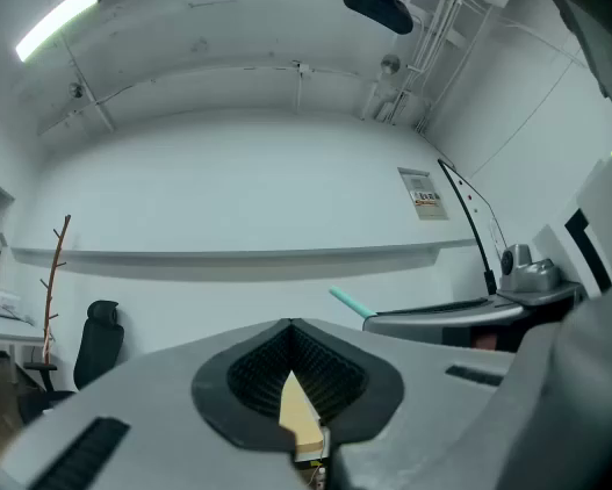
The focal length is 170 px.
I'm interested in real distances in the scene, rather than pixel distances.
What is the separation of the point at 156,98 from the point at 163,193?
50.11 inches

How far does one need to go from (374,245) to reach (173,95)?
2.352 meters

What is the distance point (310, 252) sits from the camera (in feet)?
3.571

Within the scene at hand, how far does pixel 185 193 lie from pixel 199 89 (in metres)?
1.223

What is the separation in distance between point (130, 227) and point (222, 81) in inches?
62.06

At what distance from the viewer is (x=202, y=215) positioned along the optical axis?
98.9 cm

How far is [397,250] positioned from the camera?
4.323ft

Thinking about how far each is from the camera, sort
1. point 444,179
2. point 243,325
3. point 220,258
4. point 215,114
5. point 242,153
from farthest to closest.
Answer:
point 444,179 → point 215,114 → point 242,153 → point 220,258 → point 243,325

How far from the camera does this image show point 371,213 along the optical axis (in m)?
1.225

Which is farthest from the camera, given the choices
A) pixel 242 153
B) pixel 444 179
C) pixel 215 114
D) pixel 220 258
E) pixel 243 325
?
pixel 444 179

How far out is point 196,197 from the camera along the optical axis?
1.025 metres

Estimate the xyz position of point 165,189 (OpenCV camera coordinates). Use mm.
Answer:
(-1011, -392, 998)

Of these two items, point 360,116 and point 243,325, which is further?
point 360,116

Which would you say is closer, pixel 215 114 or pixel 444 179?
pixel 215 114

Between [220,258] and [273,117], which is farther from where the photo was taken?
[273,117]

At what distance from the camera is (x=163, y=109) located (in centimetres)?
121.9

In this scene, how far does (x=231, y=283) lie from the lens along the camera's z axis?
3.373ft

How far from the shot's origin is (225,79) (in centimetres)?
117.0

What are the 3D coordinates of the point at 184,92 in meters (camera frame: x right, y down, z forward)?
(-1.199, -1.543, 1.142)

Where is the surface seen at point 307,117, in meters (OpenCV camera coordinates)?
(0.037, -1.303, 1.547)

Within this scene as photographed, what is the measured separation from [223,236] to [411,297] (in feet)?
4.532

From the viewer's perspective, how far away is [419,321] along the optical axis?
97 mm

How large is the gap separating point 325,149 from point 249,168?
2.267 ft
